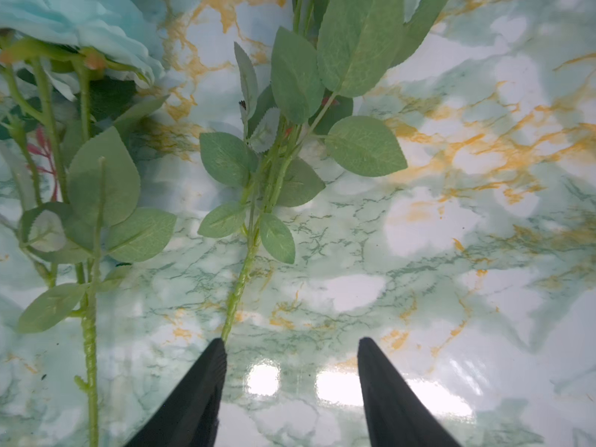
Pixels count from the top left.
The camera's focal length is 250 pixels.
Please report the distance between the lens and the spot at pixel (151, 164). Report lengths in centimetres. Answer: 16.5 cm
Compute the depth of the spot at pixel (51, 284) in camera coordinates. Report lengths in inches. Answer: 5.8 in
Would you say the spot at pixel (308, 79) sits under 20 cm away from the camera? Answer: yes
